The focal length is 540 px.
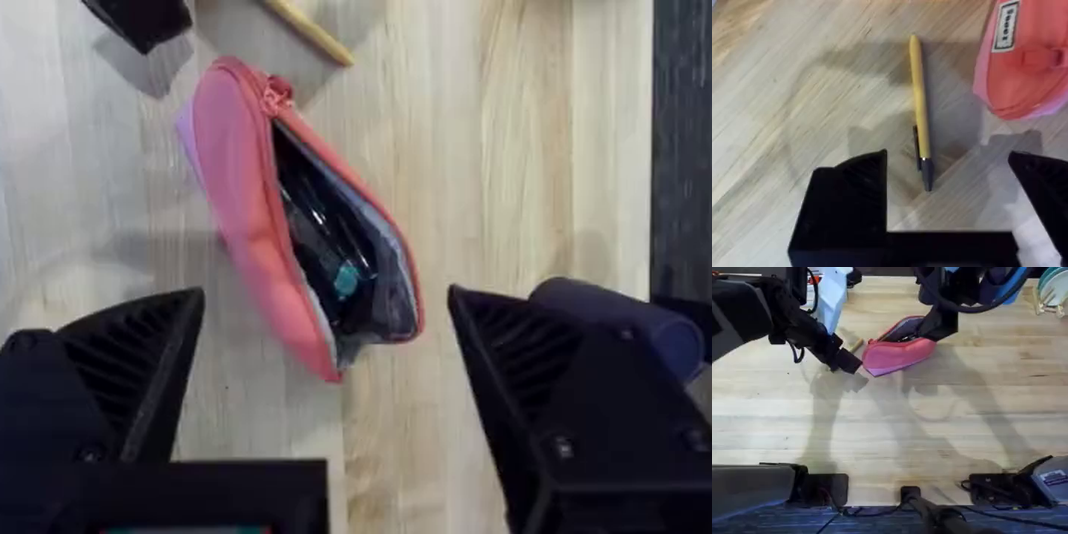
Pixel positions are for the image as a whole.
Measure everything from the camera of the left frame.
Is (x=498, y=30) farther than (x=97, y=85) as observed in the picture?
Yes

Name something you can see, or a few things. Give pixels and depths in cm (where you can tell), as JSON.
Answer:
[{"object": "dark cylinder", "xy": [610, 321]}, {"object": "bag", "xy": [300, 223], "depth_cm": 39.3}]

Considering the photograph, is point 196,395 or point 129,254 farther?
point 196,395

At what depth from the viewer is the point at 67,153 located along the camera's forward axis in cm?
36.1

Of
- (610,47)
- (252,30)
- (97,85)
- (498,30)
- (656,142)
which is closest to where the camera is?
(97,85)

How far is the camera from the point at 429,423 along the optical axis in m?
0.479

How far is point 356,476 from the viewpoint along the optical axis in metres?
0.462

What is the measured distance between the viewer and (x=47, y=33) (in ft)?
1.146

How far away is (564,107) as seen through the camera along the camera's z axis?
19.19 inches

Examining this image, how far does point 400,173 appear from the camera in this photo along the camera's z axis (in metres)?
0.444

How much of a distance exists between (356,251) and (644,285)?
1.005ft

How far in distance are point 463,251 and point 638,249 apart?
186mm

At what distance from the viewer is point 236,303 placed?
41.1cm

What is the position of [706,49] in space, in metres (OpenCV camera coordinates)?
(0.987, -0.615, 1.592)

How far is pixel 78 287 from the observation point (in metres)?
0.373

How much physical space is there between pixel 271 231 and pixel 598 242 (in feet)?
1.082

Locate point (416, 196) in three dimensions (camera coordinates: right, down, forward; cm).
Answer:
(4.9, -5.8, 45.1)

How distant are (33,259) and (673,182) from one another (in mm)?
1700
